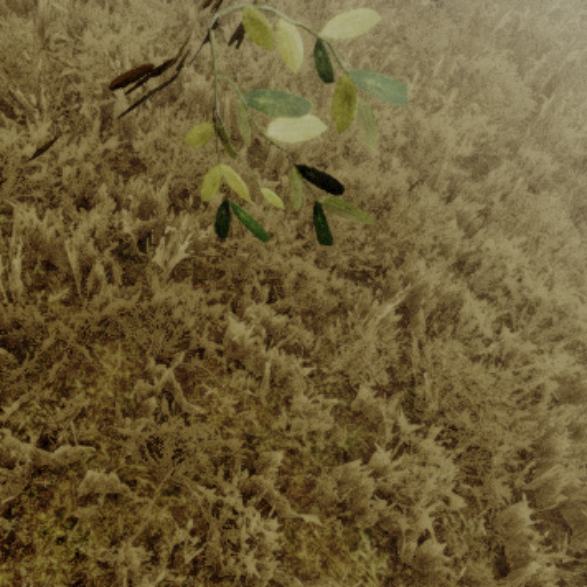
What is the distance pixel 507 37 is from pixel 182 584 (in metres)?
6.33

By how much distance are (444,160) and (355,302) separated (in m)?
1.69

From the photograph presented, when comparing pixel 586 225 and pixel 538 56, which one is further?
pixel 538 56

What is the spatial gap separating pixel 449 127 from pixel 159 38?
2.44m

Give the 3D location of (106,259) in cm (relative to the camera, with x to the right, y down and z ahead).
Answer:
(-107, -21, 316)

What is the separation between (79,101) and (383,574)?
11.3 ft

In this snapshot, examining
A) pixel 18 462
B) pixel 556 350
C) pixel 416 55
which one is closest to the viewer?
pixel 18 462

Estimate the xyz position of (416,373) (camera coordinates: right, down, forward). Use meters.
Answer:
(0.82, 0.52, 3.47)

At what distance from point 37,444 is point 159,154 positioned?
73.3 inches

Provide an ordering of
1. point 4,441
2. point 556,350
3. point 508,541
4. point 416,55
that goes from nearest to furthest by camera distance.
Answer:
point 4,441, point 508,541, point 556,350, point 416,55

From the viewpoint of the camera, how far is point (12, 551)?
250 centimetres

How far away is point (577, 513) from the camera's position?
329cm

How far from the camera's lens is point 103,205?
11.0 ft

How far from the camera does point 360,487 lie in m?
2.89

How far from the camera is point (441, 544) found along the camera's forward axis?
109 inches

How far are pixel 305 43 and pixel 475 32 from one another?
8.55ft

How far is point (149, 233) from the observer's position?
3619mm

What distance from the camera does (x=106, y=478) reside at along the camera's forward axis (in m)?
2.57

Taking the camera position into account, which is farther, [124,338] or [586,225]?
[586,225]

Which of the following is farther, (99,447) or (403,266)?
(403,266)

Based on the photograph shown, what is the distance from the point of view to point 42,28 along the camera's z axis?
4.17 m

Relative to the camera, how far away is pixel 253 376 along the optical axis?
3280mm

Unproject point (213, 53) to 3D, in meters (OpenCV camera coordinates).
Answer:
(-0.26, -0.79, 1.71)
